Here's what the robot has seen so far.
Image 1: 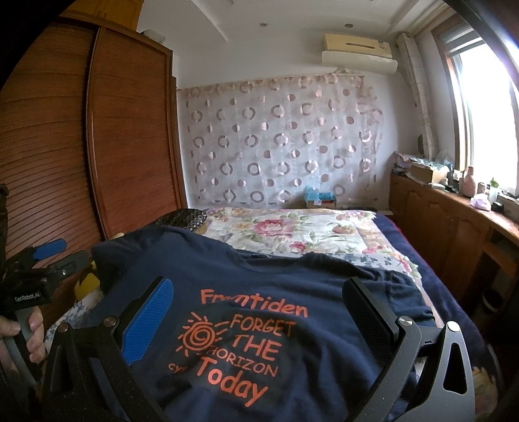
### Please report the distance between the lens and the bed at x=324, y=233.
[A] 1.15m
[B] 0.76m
[A] 1.15m

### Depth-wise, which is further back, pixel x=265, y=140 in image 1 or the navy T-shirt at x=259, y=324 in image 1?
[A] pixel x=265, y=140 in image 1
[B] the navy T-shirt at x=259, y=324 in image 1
[A] pixel x=265, y=140 in image 1

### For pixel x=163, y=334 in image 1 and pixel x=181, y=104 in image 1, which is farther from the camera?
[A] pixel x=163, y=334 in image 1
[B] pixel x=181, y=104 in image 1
[B] pixel x=181, y=104 in image 1

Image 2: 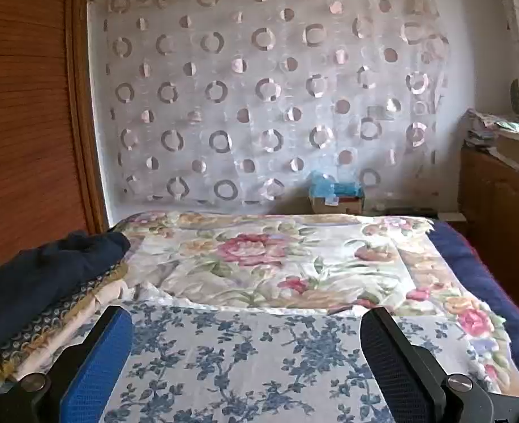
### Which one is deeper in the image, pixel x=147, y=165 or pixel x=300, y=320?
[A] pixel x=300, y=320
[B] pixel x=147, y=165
[B] pixel x=147, y=165

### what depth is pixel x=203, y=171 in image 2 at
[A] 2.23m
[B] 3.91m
[A] 2.23m

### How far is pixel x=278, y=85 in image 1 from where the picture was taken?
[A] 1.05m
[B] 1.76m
[B] 1.76m

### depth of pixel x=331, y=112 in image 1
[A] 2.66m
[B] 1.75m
[B] 1.75m

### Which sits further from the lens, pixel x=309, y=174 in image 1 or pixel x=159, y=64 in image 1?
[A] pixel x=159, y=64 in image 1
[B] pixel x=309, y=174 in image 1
[B] pixel x=309, y=174 in image 1

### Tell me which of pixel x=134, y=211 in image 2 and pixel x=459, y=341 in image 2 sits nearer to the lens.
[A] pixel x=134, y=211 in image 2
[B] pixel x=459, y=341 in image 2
[B] pixel x=459, y=341 in image 2

